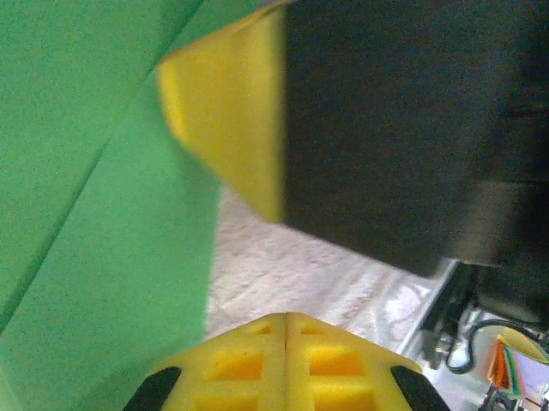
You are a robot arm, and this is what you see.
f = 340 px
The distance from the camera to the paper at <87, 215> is 7.4 centimeters.
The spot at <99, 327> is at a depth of 8.1 centimeters.
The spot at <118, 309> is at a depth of 8.4 centimeters.
